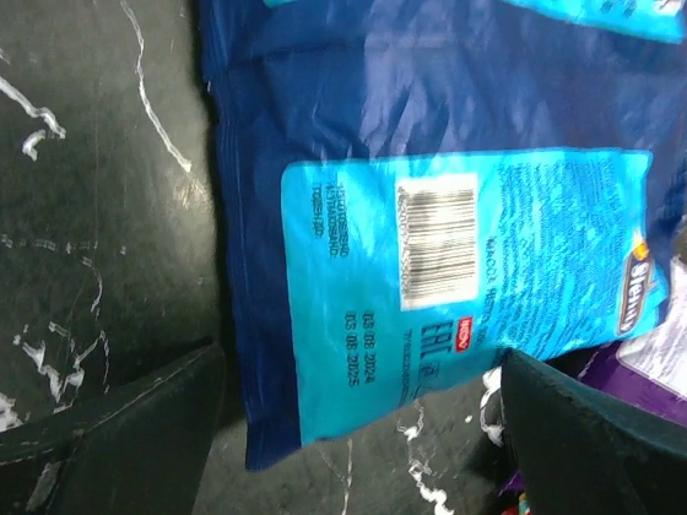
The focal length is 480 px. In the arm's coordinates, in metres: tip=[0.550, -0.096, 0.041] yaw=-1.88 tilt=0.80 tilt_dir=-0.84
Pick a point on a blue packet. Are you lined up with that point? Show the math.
Blue packet: pixel (454, 174)
Where the gripper would land if it went straight down: (359, 358)
Error right in the picture ≈ 0.012 m
Error up in the picture ≈ 0.054 m
Picture right, in the arm's axes = (cos(yaw), sin(yaw)) = (cos(-1.88), sin(-1.88)) = (-0.304, -0.953)
Picture up, in the arm's axes = (-sin(yaw), cos(yaw)) = (0.953, -0.304)
Move = error right × picture right + error up × picture up = 0.012 × (-0.304, -0.953) + 0.054 × (0.953, -0.304) = (0.048, -0.028) m
New position = tip + move = (0.550, -0.096) + (0.048, -0.028) = (0.598, -0.124) m
Length of the move = √(0.048² + (-0.028)²) = 0.056 m
Lined up (within 0.02 m)? 0.056 ≥ 0.02, so no
